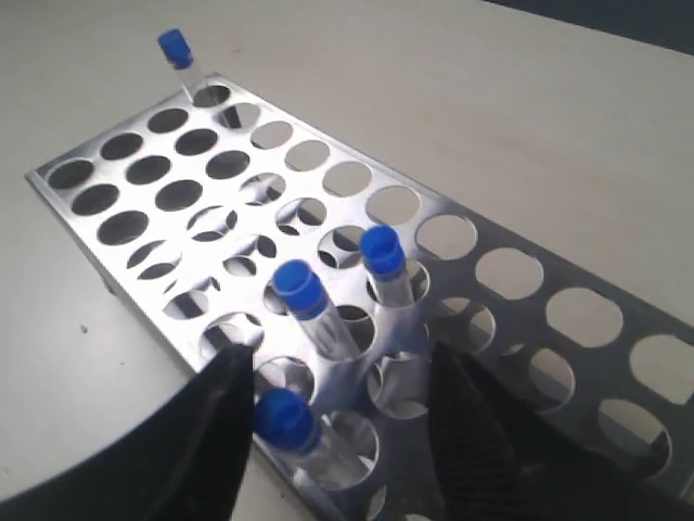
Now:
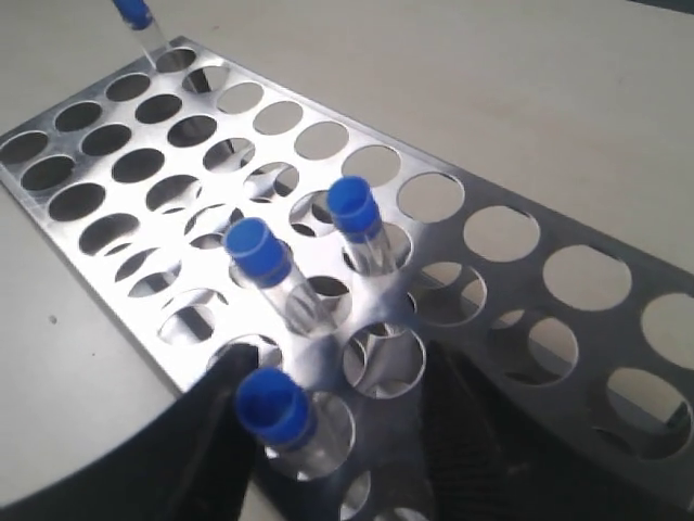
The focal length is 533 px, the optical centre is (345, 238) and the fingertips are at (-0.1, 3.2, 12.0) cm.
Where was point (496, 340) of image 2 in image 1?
[503, 368]
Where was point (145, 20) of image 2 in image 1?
[187, 60]
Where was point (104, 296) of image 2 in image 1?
[151, 318]
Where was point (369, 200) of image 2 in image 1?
[397, 246]
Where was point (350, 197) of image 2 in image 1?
[380, 242]
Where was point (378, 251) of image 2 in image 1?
[401, 288]
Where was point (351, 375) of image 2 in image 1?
[373, 396]
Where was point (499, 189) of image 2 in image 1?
[508, 232]
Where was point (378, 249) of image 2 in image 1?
[401, 286]
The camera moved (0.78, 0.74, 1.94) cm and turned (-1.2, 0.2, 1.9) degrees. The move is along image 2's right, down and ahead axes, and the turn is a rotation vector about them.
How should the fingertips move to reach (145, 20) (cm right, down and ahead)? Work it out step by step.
Same point in image 1: (187, 60)
Lens distortion: small
Without the rotation = (187, 60) rotated by (1.2, -0.2, -1.9) degrees = (178, 53)
Shift in x = 178 - 145 = 33 px
Pixels from centre = 178 - 345 = -167 px
Depth = (focal length * move right - pixels from centre * move ahead) / shift = (533 * 0.78 - (-167) * 1.94) / 33 = (415.74 - (-323.98)) / 33 = 739.72 / 33 = 22.4 cm
Right of the camera = (x - centre x) * depth / focal length = (145 - 345) * 22.4 / 533 = -8.4 cm
Down from the camera = (y - centre y) * depth / focal length = (20 - 238) * 22.4 / 533 = -9.2 cm
Offset = (right, down, depth) - fingertips = (-8.4, -9.2, 22.4) - (-0.1, 3.2, 12.0) = (-8.3, -12.4, 10.4) cm
Would the fingertips close on that exact spot? no
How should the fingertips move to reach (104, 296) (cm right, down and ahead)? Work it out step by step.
Same point in image 1: (151, 318)
Lens distortion: small
Without the rotation = (151, 318) rotated by (1.2, -0.2, -1.9) degrees = (152, 313)
Shift in x = 152 - 104 = 48 px
Pixels from centre = 152 - 345 = -193 px
Depth = (focal length * move right - pixels from centre * move ahead) / shift = (533 * 0.78 - (-193) * 1.94) / 48 = (415.74 - (-374.42)) / 48 = 790.16 / 48 = 16.5 cm
Right of the camera = (x - centre x) * depth / focal length = (104 - 345) * 16.5 / 533 = -7.5 cm
Down from the camera = (y - centre y) * depth / focal length = (296 - 238) * 16.5 / 533 = 1.8 cm
Offset = (right, down, depth) - fingertips = (-7.5, 1.8, 16.5) - (-0.1, 3.2, 12.0) = (-7.4, -1.4, 4.5) cm
Would the fingertips close on that exact spot? no
